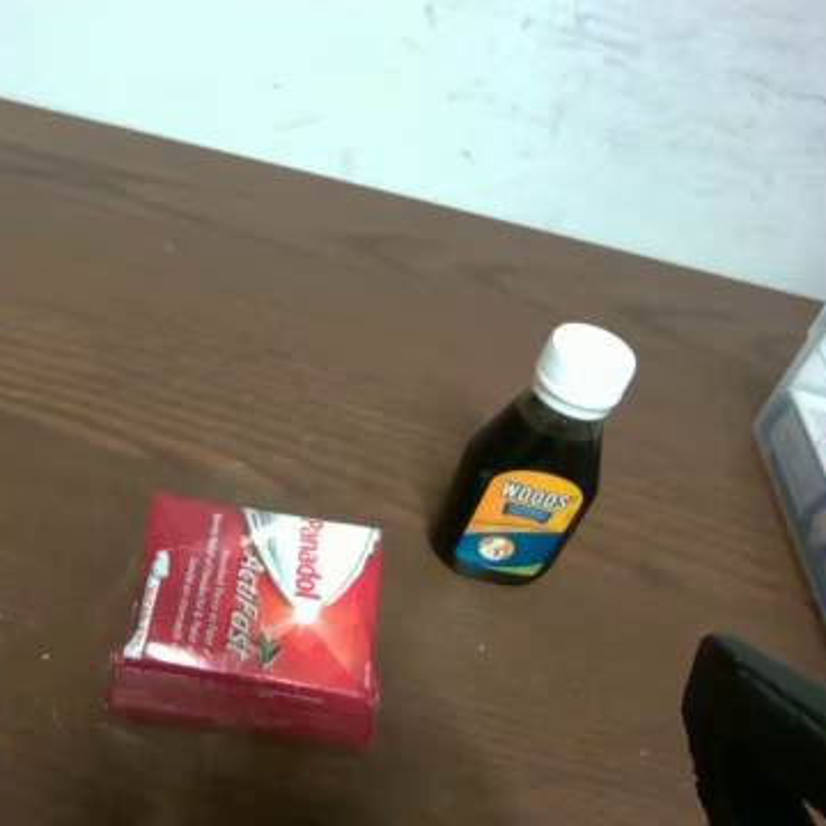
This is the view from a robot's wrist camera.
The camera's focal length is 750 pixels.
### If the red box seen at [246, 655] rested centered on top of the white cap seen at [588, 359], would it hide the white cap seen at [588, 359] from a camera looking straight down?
yes

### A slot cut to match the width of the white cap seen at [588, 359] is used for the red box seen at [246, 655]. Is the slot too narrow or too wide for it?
too narrow

